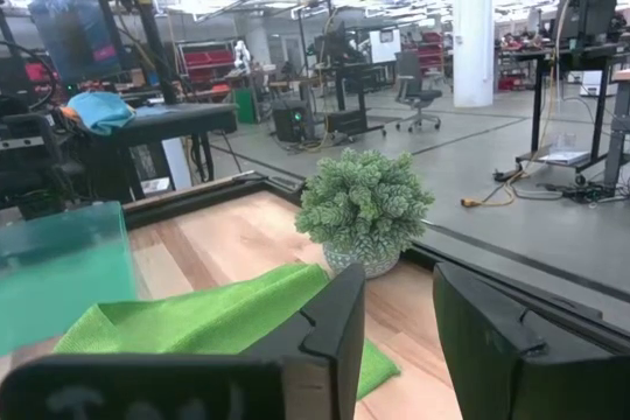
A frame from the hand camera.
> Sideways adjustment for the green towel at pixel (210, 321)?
149 millimetres left.
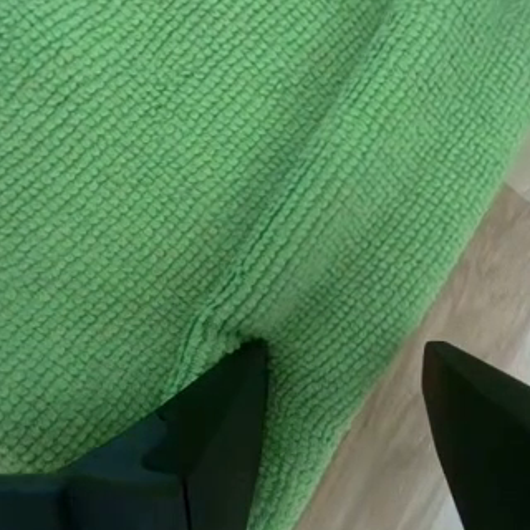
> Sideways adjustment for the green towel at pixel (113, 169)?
45 millimetres left.
